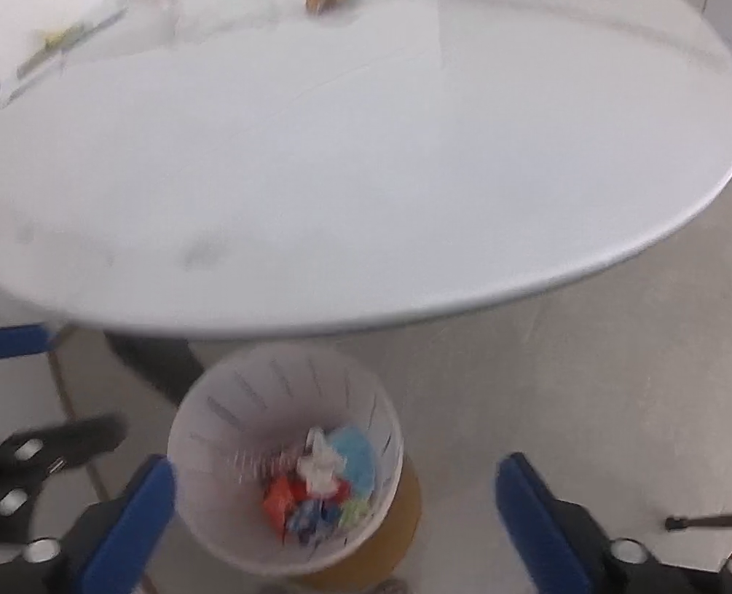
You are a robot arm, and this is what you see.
[request] closest to cam between pixel (465,485) and pixel (263,507)?
[reply] Pixel (263,507)
[request] closest to cam between pixel (389,493) and pixel (172,587)?
[reply] Pixel (389,493)
[request] closest to cam between pixel (527,242) and pixel (569,409)?
[reply] Pixel (527,242)
[request] Depth to pixel (524,220), please. Give it in inches. Roughly is fine.
[reply] 11 in
[request] Pixel (389,493) to pixel (527,242), how far? Give it in inches. Roughly is fine.
[reply] 11 in
